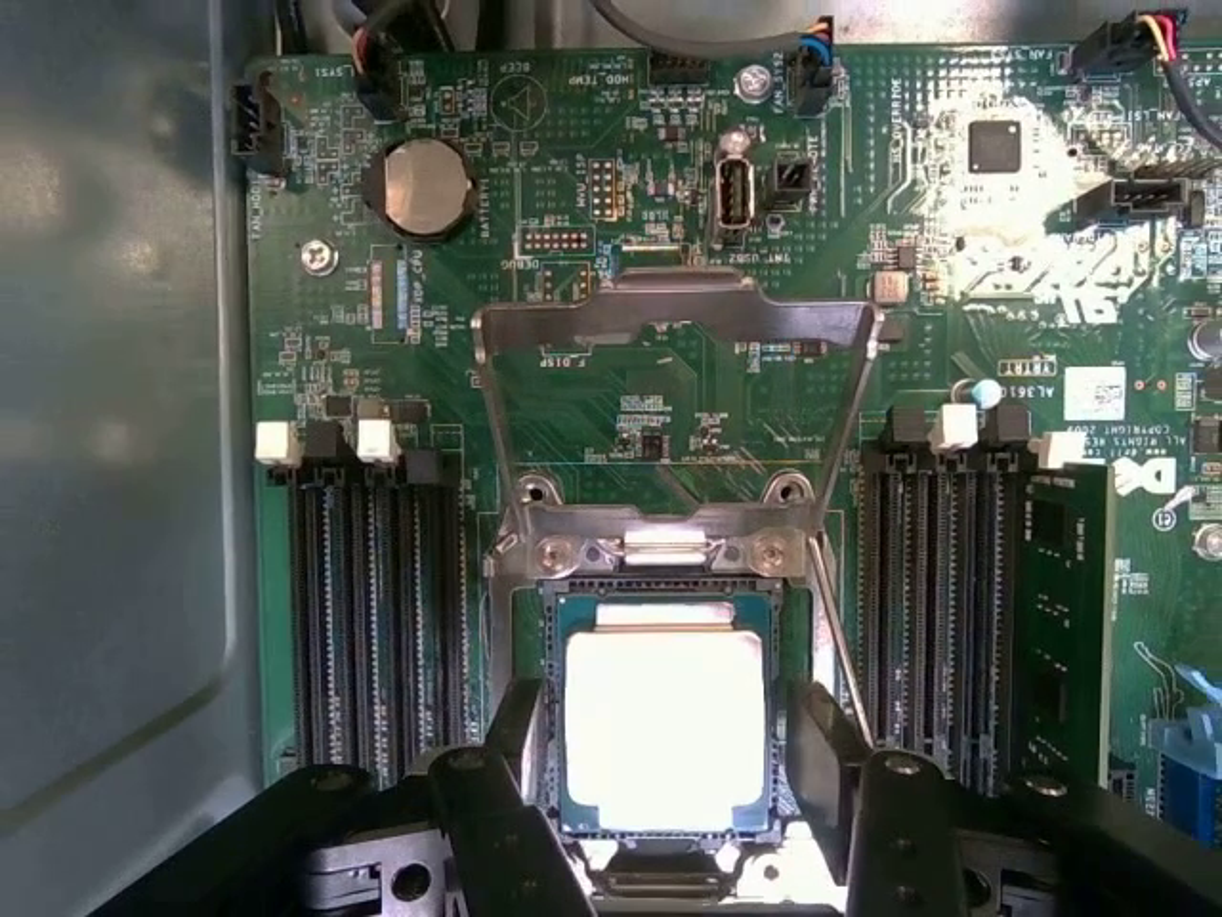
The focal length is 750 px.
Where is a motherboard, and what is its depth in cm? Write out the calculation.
Pixel: (1007, 209)
Edges: (730, 60), (730, 681)
Size in pixels = 681 - 60 = 621 px
Real size ≈ 13.4 cm
Depth = focal length · real size / size in pixels = 750 · 13.4 / 621 = 16.2 cm
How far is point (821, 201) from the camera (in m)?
0.163
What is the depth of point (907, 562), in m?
0.164
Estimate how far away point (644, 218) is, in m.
0.164
